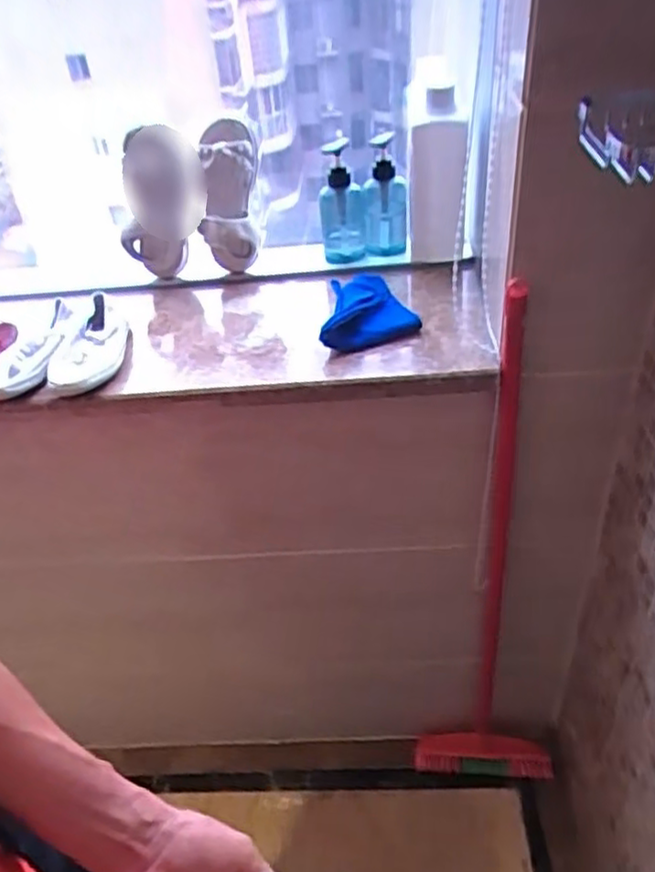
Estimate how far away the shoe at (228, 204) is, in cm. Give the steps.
Opposite edges: (227, 117), (230, 273)
Real span across the view ≈ 20.3 cm
Span in pixels = √((230 − 227)² + (273 − 117)²) = 156 px
Focal length ≈ 680 px
Depth = focal length × real span ÷ span in pixels = 680 × 20.3 ÷ 156 = 88.5 cm
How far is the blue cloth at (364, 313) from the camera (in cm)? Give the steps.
Opposite edges: (322, 325), (422, 325)
Real span across the view ≈ 12.5 cm
Span in pixels = 422 − 322 = 100 px
Depth = focal length × real span ÷ span in pixels = 680 × 12.5 ÷ 100 = 85.0 cm
